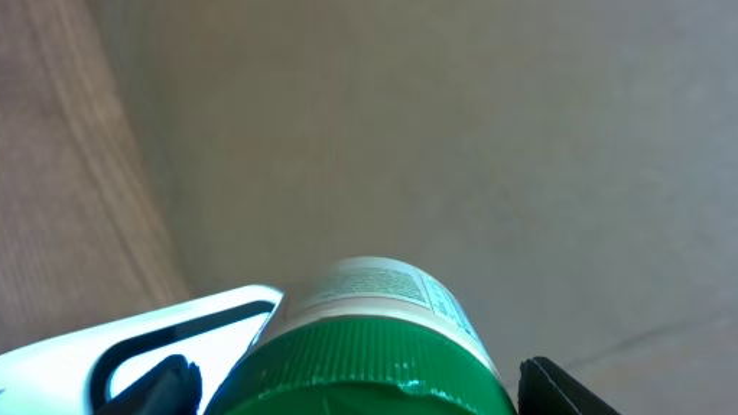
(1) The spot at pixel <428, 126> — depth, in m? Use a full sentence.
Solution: The range from the camera to the spot at pixel <428, 126> is 0.246 m.
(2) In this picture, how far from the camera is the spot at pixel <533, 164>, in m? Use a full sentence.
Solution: The spot at pixel <533, 164> is at a depth of 0.224 m.
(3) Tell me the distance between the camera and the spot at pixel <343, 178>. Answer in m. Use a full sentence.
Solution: The spot at pixel <343, 178> has a depth from the camera of 0.263 m.
